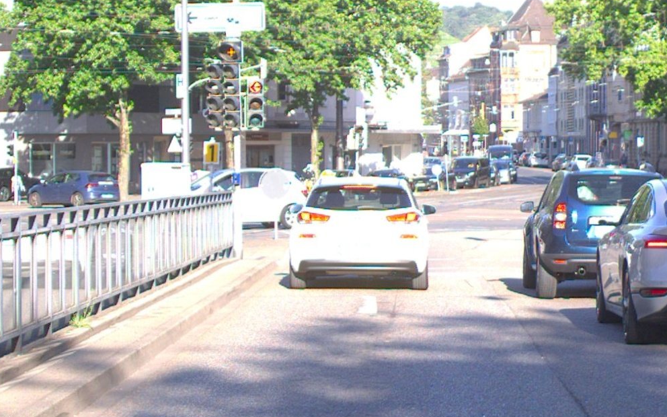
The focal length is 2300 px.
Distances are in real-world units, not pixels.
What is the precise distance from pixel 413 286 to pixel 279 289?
1868 millimetres

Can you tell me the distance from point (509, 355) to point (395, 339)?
1.76m

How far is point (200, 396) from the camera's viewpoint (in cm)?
1550

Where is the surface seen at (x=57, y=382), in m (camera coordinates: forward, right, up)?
(15.06, -1.79, -1.12)

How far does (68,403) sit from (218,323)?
892 cm

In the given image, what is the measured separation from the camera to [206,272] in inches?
1132

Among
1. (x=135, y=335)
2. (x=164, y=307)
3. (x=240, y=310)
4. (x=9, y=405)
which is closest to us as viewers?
(x=9, y=405)

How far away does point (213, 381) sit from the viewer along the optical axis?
16607 mm

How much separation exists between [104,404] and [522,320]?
9.49 meters

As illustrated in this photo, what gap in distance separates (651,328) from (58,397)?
25.2 feet

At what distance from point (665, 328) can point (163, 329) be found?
4.41 meters

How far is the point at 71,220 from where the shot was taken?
17.9 meters

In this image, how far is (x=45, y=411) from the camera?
44.0 feet

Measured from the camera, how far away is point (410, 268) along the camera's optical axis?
1145 inches

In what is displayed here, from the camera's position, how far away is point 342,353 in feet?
62.9

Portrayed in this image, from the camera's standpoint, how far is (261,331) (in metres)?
21.7

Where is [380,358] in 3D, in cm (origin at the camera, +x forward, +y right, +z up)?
(1870, 39, -121)

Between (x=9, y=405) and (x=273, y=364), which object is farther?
(x=273, y=364)

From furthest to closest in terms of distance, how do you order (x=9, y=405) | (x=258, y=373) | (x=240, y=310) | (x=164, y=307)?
1. (x=240, y=310)
2. (x=164, y=307)
3. (x=258, y=373)
4. (x=9, y=405)

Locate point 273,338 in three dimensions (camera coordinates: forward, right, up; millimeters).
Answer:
(20716, -533, -1162)

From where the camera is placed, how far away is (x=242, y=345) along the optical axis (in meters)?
20.0

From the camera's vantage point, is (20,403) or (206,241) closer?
(20,403)

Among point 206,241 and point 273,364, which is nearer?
point 273,364
